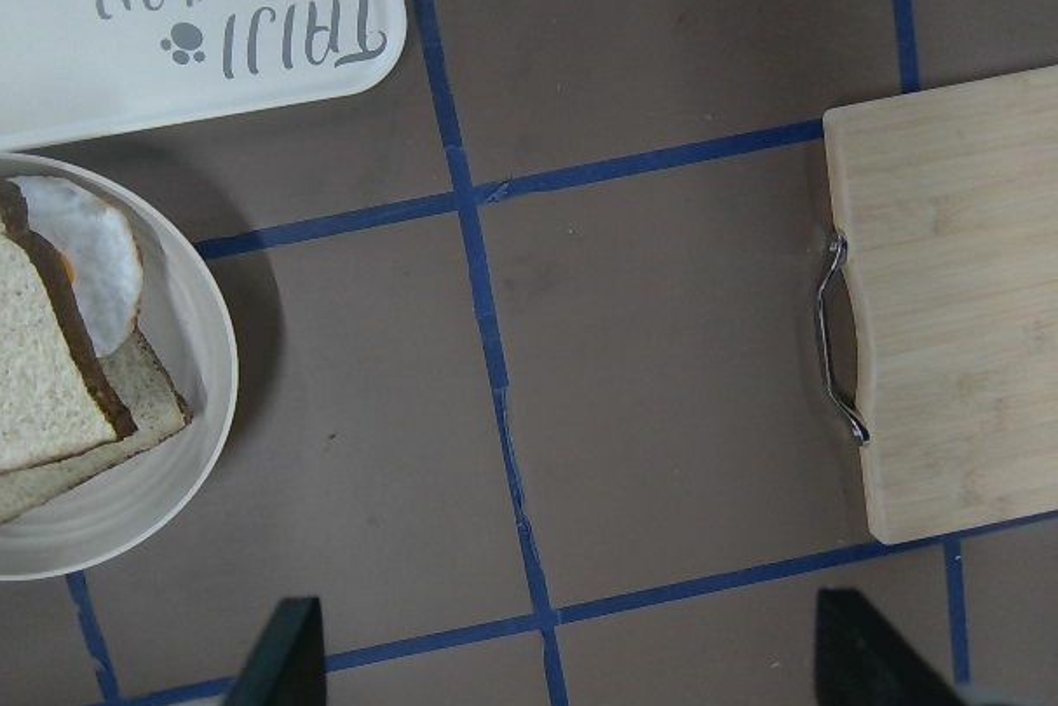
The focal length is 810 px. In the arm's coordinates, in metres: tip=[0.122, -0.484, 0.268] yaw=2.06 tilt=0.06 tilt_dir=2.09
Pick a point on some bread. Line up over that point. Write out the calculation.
Bread: pixel (30, 398)
Where the gripper would land: (498, 372)
Offset right in the picture ≈ -0.210 m
Offset up in the picture ≈ 0.005 m, ignoring height (the point only appears below the landing spot because of the viewpoint)
Picture right, in the arm's axes = (cos(yaw), sin(yaw)) = (cos(2.06), sin(2.06)) = (-0.470, 0.883)
Picture up, in the arm's axes = (-sin(yaw), cos(yaw)) = (-0.883, -0.470)
Move = offset right × picture right + offset up × picture up = -0.210 × (-0.470, 0.883) + 0.005 × (-0.883, -0.470) = (0.094, -0.188) m
New position = tip + move = (0.122, -0.484) + (0.094, -0.188) = (0.216, -0.672) m
Length of the move = √(0.094² + (-0.188)²) = 0.210 m
Lined up to begin with (within 0.02 m)? 0.210 ≥ 0.02, so no
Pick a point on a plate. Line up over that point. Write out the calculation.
Plate: pixel (91, 523)
Where the gripper would land: (498, 372)
Offset right in the picture ≈ -0.210 m
Offset up in the picture ≈ -0.068 m
Picture right, in the arm's axes = (cos(yaw), sin(yaw)) = (cos(2.06), sin(2.06)) = (-0.470, 0.883)
Picture up, in the arm's axes = (-sin(yaw), cos(yaw)) = (-0.883, -0.470)
Move = offset right × picture right + offset up × picture up = -0.210 × (-0.470, 0.883) + (-0.068) × (-0.883, -0.470) = (0.159, -0.153) m
New position = tip + move = (0.122, -0.484) + (0.159, -0.153) = (0.281, -0.637) m
Length of the move = √(0.159² + (-0.153)²) = 0.221 m
Lined up to begin with (within 0.02 m)? 0.221 ≥ 0.02, so no
